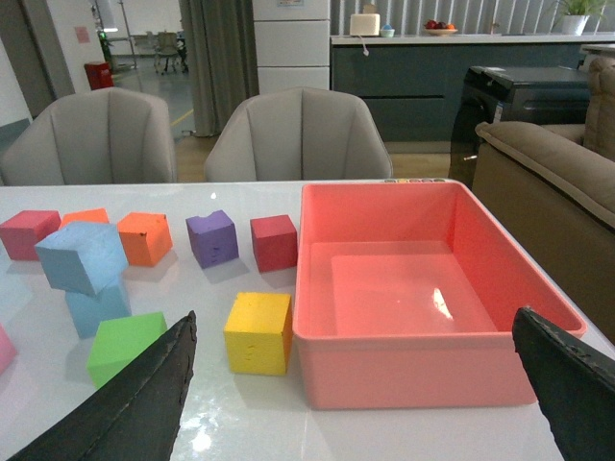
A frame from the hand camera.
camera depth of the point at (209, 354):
434 mm
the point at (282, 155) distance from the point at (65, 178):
651 mm
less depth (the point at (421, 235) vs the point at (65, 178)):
The point at (421, 235)
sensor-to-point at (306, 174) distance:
1102 mm
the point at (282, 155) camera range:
1086 mm
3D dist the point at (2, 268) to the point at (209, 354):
409 mm
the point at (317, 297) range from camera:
518 mm
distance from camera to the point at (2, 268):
593 mm
